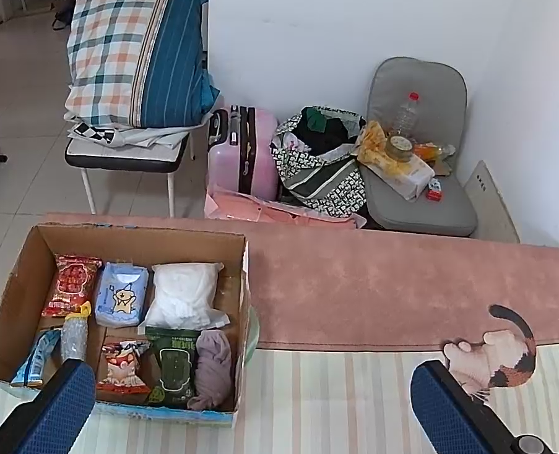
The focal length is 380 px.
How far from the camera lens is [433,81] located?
3.828 ft

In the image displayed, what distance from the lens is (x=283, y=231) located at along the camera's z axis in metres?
0.670

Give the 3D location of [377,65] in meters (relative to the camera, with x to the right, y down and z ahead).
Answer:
(0.339, -0.548, 1.188)

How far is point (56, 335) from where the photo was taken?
0.466 m

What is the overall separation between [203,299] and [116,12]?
42.82 inches

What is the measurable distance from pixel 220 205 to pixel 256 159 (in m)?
0.178

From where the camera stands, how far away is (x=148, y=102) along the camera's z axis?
3.658 ft

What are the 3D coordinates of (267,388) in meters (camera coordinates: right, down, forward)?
(-0.014, 0.222, 0.494)

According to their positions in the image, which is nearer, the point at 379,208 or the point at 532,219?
the point at 532,219

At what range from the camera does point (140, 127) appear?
116.0 cm

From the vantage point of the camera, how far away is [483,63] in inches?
44.06

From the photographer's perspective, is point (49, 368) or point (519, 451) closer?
point (519, 451)

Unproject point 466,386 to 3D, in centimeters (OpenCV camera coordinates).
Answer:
(30.6, 25.0, 52.3)

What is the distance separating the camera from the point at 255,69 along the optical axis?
122.1 centimetres

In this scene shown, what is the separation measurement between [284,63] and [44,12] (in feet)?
12.315

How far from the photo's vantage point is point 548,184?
2.799 feet

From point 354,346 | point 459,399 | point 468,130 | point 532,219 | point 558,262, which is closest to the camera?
point 459,399

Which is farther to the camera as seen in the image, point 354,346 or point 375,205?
point 375,205

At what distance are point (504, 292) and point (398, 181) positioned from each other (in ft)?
1.927

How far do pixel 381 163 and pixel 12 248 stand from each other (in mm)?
1499

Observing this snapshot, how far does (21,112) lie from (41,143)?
1.463ft

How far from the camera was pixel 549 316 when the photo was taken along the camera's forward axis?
2.067ft

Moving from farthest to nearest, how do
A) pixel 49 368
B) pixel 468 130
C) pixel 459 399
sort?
pixel 468 130
pixel 49 368
pixel 459 399
